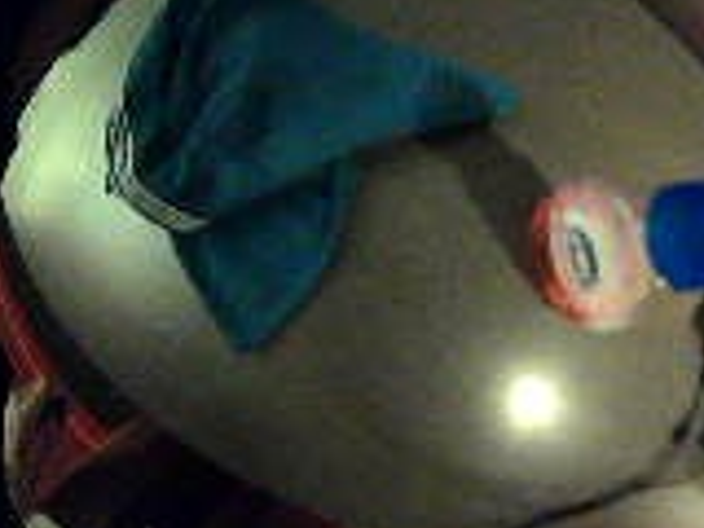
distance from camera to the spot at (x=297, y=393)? 26.8 centimeters
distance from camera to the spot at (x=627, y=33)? 25.8 centimeters
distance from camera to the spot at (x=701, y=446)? 20.0 centimeters
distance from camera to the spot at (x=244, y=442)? 27.2 centimeters
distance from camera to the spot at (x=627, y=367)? 22.9 centimeters
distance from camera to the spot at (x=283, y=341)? 27.3 centimeters
